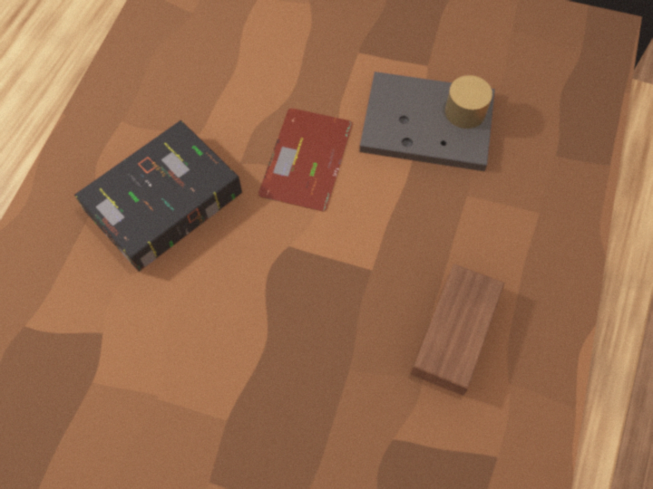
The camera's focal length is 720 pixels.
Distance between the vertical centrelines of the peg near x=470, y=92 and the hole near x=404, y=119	0.050 m
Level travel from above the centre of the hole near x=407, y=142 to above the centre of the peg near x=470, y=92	0.056 m
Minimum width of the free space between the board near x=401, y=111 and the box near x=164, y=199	0.097 m
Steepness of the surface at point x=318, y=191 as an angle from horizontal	0°
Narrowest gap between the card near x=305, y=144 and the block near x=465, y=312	0.104 m
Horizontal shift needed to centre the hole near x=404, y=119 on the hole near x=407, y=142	0.022 m
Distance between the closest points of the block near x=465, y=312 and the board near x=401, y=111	0.092 m
